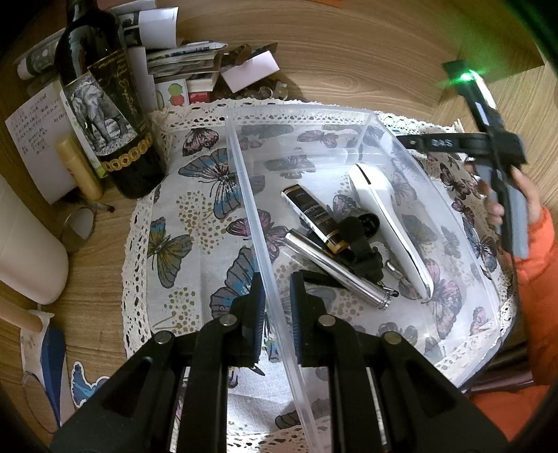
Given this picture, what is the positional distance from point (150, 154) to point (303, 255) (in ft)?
0.62

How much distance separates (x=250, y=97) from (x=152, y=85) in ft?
0.42

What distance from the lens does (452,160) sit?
0.32 metres

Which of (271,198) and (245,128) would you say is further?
(271,198)

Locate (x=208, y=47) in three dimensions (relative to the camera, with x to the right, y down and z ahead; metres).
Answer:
(-0.079, -0.198, 0.168)

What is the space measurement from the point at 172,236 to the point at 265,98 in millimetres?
206

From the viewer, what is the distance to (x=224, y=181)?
0.22 metres

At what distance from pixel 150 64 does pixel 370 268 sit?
0.950ft

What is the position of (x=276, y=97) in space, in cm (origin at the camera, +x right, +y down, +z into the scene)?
(-0.3, -17.7, 26.1)

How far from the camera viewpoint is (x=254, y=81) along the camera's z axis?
0.779 feet

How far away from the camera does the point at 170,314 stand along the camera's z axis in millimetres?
143

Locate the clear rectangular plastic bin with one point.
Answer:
[244,167]

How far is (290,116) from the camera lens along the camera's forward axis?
0.619 feet

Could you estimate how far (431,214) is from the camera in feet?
0.53

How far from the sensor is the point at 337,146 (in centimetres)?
23.3

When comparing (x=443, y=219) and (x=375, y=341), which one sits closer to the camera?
(x=375, y=341)

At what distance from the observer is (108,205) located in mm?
201

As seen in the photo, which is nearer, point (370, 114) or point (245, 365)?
point (245, 365)
